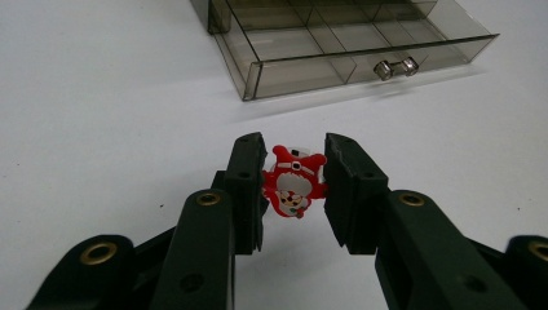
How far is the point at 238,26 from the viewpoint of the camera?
16.6 centimetres

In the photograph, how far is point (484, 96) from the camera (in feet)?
0.767

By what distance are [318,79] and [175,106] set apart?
0.091 metres

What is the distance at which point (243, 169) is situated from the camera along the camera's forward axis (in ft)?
0.269

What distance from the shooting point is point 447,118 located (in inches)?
8.14

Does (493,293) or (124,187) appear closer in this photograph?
(493,293)

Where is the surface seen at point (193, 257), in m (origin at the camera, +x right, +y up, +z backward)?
(-0.016, -0.020, -0.054)

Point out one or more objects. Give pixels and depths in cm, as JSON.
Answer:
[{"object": "small silver knob", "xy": [394, 66], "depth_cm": 20.1}]

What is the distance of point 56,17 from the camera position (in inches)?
7.11

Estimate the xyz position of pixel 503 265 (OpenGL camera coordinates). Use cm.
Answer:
(5.2, -2.5, -6.3)

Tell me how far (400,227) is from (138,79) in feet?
0.531

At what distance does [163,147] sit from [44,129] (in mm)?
57

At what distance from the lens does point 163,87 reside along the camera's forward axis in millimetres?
167

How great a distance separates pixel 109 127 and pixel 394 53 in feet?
0.602

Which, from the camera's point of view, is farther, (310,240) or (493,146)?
(493,146)

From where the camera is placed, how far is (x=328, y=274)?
0.126 m

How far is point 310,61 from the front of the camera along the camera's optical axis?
0.538ft

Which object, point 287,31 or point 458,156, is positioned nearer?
point 458,156
